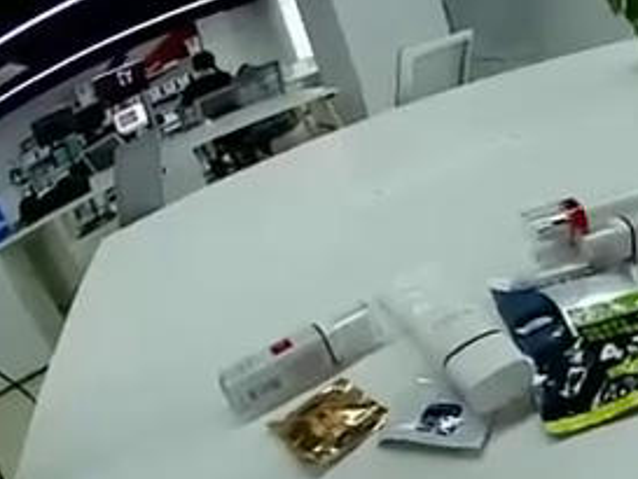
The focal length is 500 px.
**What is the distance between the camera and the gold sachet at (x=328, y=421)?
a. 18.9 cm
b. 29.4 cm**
b. 29.4 cm

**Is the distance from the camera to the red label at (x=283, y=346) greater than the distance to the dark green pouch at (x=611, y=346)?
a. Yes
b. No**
a. Yes

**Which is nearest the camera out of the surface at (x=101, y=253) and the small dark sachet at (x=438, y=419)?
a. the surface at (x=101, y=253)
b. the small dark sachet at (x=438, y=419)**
b. the small dark sachet at (x=438, y=419)

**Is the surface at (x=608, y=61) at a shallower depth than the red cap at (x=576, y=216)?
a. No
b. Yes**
a. No

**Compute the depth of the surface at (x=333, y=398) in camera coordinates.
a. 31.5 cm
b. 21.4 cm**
a. 31.5 cm

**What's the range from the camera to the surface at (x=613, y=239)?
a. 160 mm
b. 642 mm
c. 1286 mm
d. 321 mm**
d. 321 mm

